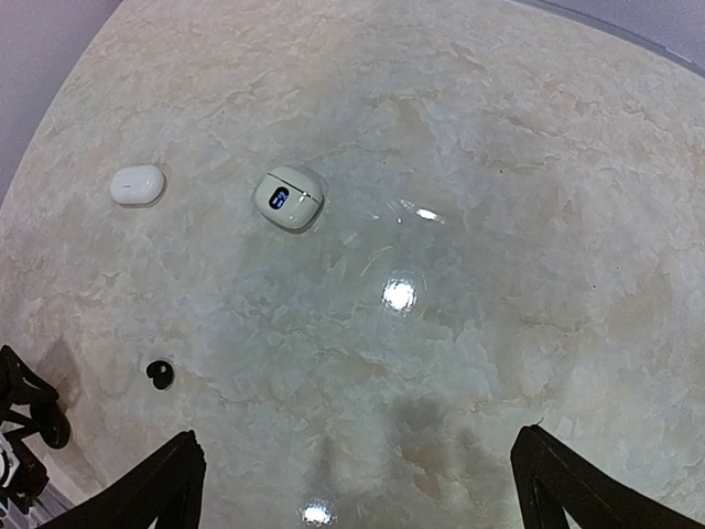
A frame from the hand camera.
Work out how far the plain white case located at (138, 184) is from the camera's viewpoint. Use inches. 12.7 inches
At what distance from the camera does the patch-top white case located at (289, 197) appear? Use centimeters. 28.9 centimeters
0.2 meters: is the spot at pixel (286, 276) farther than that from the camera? Yes
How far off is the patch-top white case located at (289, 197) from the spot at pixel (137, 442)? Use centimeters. 26.4 centimeters
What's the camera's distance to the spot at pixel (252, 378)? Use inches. 11.1 inches
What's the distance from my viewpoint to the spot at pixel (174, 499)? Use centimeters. 7.7 centimeters
